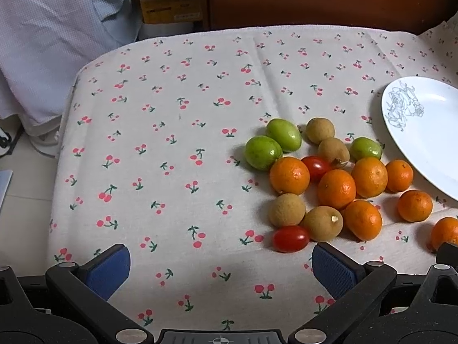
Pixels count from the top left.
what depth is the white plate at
28.7 cm
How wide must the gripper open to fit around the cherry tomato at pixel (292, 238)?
1.9 cm
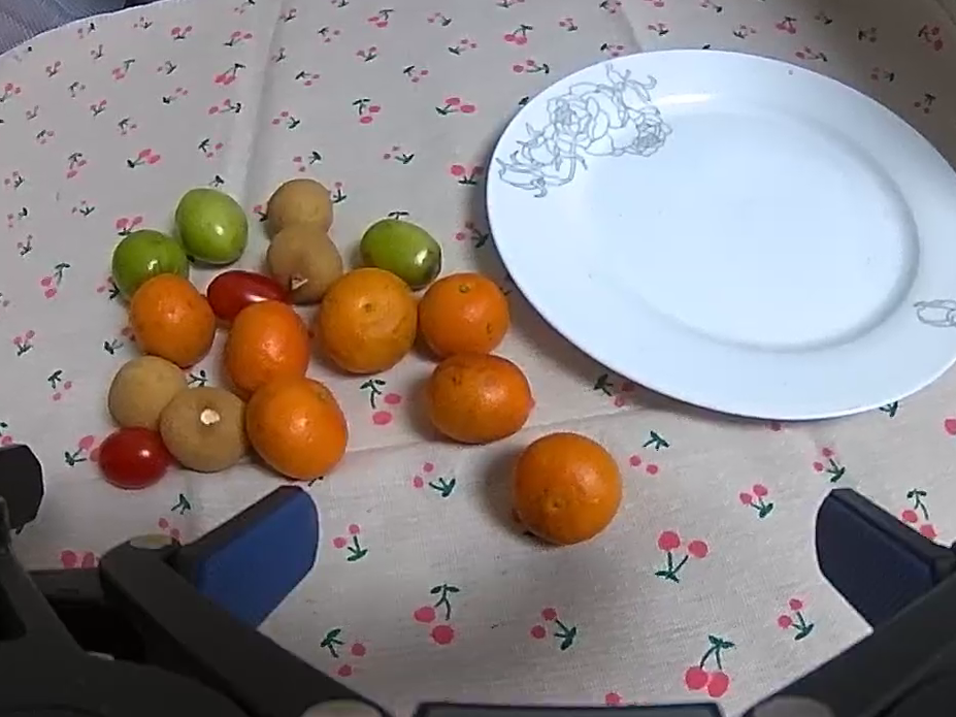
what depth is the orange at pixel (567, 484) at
20.5 cm
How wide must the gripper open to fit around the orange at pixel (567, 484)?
2.9 cm
